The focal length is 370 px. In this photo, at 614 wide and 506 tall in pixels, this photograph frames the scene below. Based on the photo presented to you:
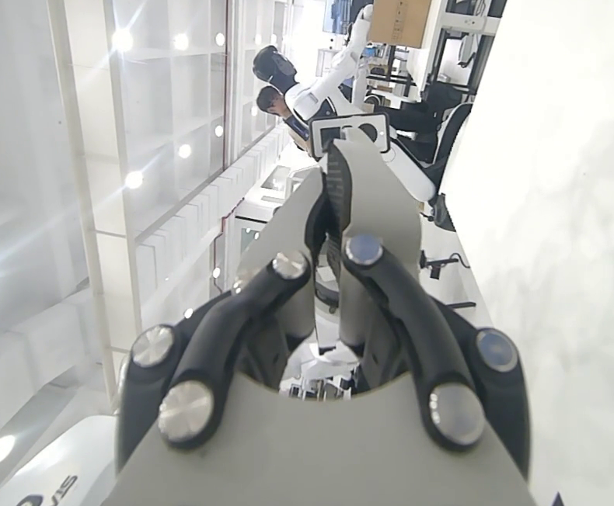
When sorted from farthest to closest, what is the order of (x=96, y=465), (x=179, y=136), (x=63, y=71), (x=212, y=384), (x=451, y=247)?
(x=179, y=136) → (x=63, y=71) → (x=451, y=247) → (x=96, y=465) → (x=212, y=384)

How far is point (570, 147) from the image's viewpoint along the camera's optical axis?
27.3 cm

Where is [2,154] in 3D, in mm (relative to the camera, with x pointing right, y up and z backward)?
(-2624, 892, -3121)

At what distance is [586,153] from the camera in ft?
0.83

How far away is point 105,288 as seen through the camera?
13.727 ft

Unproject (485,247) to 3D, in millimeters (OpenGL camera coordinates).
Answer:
(233, 12, -438)

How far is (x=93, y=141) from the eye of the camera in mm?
3399

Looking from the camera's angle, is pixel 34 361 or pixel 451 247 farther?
pixel 34 361

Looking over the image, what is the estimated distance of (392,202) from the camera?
0.318 feet

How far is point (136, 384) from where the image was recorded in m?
0.07

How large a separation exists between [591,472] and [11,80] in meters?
4.17

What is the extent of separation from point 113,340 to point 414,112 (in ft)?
13.80

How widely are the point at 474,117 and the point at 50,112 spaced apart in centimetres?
404.8

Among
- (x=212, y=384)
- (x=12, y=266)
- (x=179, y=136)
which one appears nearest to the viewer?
(x=212, y=384)

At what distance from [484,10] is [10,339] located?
15.958 ft

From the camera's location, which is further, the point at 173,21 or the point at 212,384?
the point at 173,21

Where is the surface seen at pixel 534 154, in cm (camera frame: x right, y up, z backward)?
(23.9, 10.3, -32.9)

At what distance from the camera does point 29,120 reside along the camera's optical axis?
10.447 ft

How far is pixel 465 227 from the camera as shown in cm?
51.7

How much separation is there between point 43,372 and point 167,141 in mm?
2701

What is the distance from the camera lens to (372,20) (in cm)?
133.4

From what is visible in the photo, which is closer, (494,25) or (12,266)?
(494,25)

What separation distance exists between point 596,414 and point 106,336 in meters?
4.97
